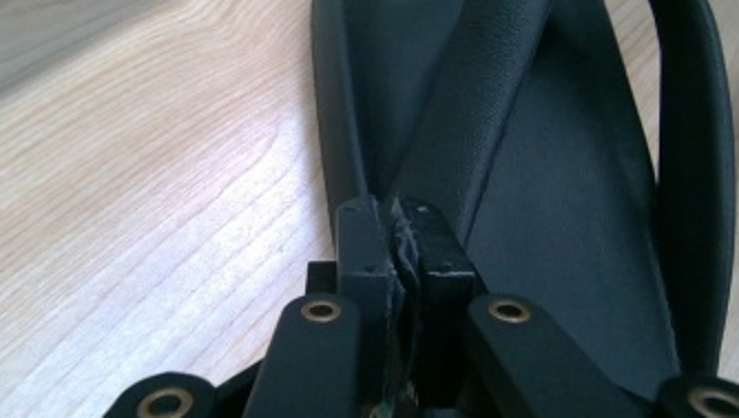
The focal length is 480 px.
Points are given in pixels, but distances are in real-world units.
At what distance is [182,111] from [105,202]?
0.131ft

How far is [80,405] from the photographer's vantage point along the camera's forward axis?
0.398 ft

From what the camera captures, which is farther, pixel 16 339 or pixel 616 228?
pixel 616 228

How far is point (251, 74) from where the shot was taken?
0.566 feet

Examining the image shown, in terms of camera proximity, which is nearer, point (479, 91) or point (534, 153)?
point (479, 91)

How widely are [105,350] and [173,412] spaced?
0.085 metres

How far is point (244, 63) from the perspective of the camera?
17.4cm

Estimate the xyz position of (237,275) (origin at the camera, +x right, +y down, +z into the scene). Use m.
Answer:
(-0.040, 0.020, 0.144)

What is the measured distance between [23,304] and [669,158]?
0.211 meters

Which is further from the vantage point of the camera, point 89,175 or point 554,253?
point 554,253

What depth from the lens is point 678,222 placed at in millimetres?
171

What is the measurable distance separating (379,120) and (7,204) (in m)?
0.118

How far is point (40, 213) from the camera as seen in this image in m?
0.138

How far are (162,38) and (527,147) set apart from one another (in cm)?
13.8

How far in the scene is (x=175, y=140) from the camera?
0.156 metres

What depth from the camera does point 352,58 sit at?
6.59 inches

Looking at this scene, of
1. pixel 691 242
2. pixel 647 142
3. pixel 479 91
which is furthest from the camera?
pixel 647 142

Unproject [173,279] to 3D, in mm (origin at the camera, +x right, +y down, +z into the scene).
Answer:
(-59, 21, 139)

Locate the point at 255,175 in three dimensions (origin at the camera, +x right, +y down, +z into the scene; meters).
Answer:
(-0.038, -0.011, 0.158)

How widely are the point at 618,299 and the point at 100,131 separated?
0.600ft

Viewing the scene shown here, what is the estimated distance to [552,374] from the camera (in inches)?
2.42

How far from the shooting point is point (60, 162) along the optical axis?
0.145 m

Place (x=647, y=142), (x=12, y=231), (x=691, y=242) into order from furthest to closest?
(x=647, y=142)
(x=691, y=242)
(x=12, y=231)
